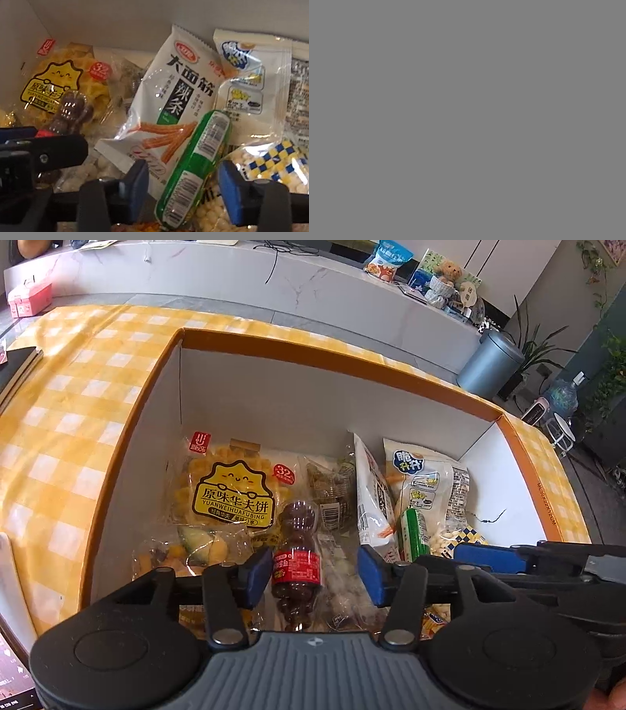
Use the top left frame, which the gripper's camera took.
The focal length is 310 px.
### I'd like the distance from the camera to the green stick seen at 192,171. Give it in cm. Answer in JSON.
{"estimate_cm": 17.3}

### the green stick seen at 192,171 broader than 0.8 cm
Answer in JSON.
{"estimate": true}

